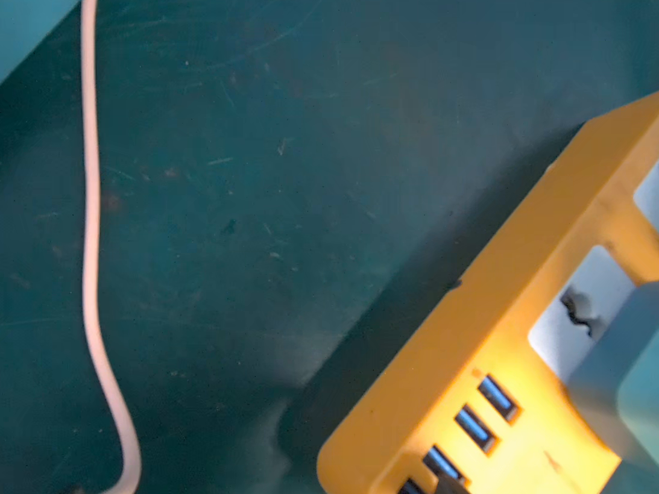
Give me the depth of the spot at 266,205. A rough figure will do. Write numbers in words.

Twelve centimetres.

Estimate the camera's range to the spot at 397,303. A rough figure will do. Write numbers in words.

Thirteen centimetres.

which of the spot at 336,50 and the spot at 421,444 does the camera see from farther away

The spot at 336,50.

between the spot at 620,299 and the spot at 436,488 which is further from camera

The spot at 620,299.

